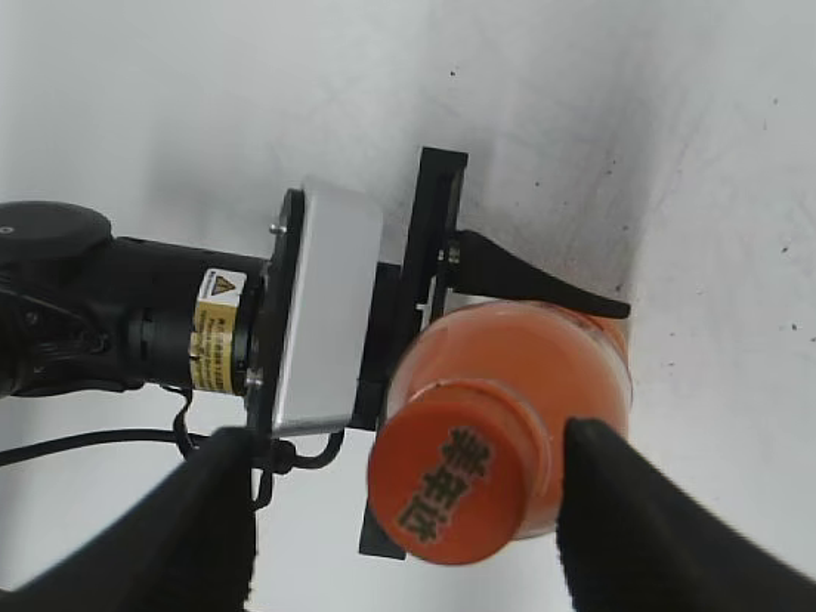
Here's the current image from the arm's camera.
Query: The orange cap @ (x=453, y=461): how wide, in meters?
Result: 0.029
